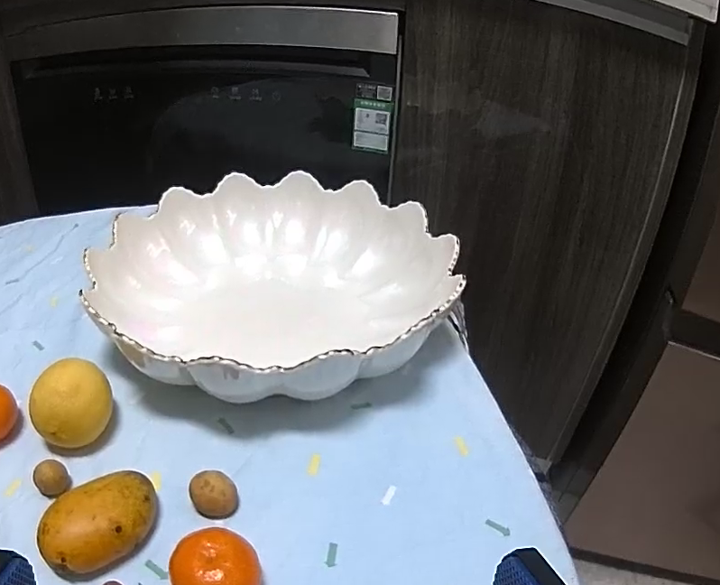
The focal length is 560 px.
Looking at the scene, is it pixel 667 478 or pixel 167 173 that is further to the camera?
pixel 167 173

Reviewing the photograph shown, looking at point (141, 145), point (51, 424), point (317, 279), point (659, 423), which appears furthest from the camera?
point (141, 145)

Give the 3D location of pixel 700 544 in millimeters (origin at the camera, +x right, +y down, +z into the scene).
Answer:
(561, 357, 695)

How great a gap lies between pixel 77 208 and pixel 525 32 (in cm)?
71.2

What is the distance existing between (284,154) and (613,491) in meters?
0.633

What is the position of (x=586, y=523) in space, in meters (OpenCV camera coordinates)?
(0.353, 0.325, 0.737)

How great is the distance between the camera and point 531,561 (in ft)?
0.313

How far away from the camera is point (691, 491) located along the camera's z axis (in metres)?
0.647

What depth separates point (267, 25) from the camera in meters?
0.607

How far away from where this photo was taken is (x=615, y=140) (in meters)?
0.580

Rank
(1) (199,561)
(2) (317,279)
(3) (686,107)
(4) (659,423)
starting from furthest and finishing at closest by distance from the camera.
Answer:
1. (4) (659,423)
2. (3) (686,107)
3. (2) (317,279)
4. (1) (199,561)

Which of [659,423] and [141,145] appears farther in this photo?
[141,145]

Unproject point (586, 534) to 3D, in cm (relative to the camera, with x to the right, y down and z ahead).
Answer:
(36.3, 35.0, 75.0)

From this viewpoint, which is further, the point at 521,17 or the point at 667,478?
the point at 667,478

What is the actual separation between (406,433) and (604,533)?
58.2cm

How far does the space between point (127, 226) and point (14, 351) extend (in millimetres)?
143

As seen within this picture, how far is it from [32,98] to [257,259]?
1.767 ft

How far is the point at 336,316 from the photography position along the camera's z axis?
447 mm

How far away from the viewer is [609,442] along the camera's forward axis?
26.16 inches

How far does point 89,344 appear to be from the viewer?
402mm

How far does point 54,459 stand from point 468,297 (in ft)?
1.854

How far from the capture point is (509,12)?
53.9cm

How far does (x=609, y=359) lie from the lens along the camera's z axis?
2.430 ft
